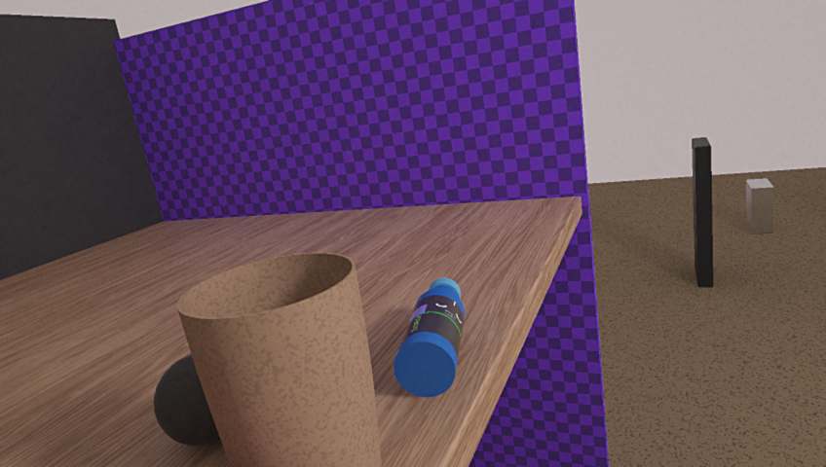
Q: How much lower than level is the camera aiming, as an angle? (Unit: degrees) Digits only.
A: 15
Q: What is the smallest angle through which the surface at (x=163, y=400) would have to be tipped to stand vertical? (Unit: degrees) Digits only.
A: 28
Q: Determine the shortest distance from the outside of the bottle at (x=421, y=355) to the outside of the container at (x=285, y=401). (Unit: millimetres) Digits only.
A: 42
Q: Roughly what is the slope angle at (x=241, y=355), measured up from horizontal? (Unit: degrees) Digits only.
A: 89
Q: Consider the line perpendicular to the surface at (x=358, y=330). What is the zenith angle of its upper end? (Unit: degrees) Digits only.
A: 89
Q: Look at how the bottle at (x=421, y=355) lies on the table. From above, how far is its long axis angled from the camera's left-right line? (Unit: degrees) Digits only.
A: 81
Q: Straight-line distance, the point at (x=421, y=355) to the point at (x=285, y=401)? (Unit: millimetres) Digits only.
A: 132
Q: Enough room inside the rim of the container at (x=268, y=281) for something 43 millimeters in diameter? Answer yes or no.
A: Yes
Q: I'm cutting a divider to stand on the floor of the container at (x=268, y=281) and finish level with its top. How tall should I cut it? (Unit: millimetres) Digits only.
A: 119
